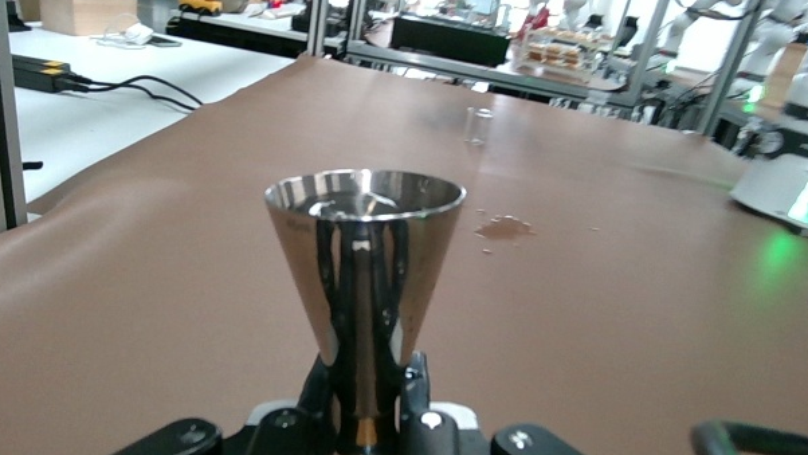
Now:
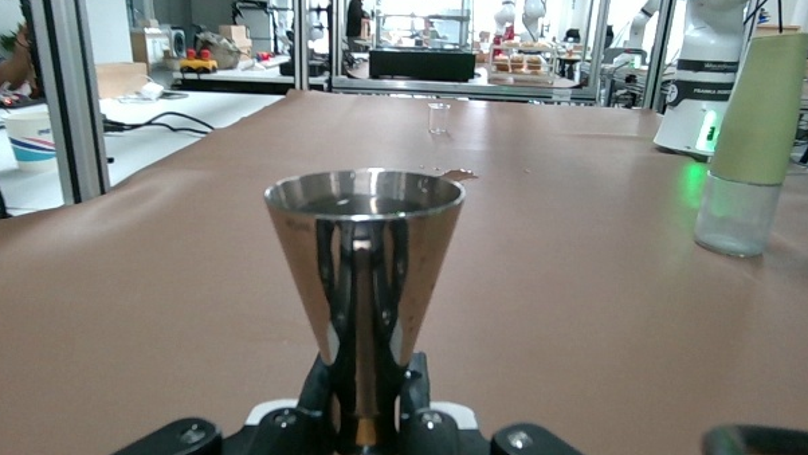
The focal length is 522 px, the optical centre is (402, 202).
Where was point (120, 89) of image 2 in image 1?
[100, 26]
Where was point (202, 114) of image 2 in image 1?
[191, 78]
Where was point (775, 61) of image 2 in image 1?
out of view
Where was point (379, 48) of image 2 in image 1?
[404, 16]
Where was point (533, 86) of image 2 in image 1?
[565, 82]
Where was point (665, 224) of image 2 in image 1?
[802, 365]
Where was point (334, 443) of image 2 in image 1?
on the gripper
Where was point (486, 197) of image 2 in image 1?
[553, 277]
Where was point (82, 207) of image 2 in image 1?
out of view
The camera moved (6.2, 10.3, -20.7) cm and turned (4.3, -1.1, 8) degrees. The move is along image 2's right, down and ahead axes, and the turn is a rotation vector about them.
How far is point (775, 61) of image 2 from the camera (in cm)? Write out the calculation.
Match in image 1: out of view, so can't triangulate
Depth ≈ 52.3 cm
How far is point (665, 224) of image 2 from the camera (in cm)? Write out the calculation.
Match in image 1: (802, 365)
Lens distortion: small
Corrected for the turn = (802, 365) rotated by (-4.3, 1.1, -8) degrees = (850, 351)
Disparity in x = 850 − 665 = 185 px
Pixels from centre = 850 − 402 = 448 px
Depth = (focal length × move right − pixels from centre × move ahead) ÷ disparity = (522 × 6.2 − 448 × (-20.7)) ÷ 185 = (3236.4 − (-9273.6)) ÷ 185 = 12510 ÷ 185 = 67.6 cm
